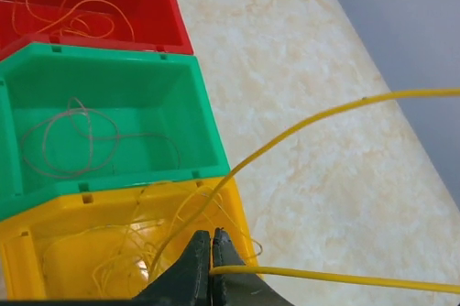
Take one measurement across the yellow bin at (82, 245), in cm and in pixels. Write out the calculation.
Real span ≈ 18.1 cm
Edges: (1, 258), (246, 227)
Span in the image = √((246 − 1)² + (258 − 227)²) = 247 px
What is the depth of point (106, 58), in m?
0.288
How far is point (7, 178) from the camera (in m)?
0.259
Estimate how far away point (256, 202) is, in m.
0.411
